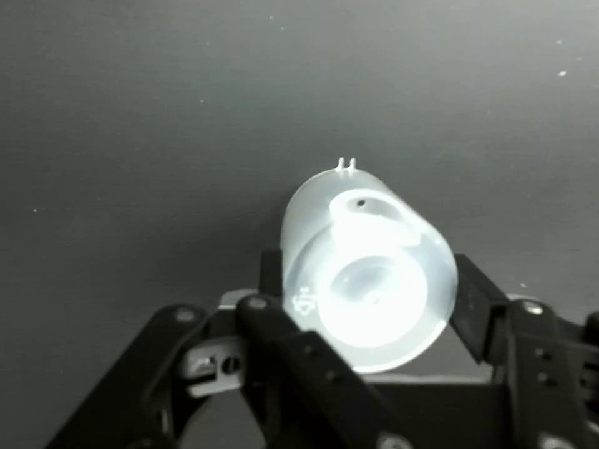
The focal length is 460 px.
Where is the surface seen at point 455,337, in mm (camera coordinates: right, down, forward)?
(78, 57, 233)

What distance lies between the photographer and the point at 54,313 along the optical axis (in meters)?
0.22

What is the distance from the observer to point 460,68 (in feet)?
0.65

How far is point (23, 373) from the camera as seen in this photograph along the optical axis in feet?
0.74

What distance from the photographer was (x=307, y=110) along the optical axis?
0.20 m

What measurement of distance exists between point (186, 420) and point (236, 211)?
0.11 m

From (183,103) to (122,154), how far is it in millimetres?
36

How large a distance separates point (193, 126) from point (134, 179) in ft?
0.12

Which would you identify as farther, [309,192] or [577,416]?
[309,192]

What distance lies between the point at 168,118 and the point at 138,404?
0.468ft

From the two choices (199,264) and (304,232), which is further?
(199,264)

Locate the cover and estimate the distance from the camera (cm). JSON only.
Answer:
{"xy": [374, 336], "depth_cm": 15.5}

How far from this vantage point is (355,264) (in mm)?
150

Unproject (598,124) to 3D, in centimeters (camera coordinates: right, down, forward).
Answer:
(13.2, -4.4, 20.8)

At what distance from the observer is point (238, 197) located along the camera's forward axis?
0.21 meters

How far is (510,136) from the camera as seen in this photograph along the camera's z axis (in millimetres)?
208

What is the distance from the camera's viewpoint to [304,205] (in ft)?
0.61

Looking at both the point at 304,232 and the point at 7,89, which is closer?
the point at 304,232
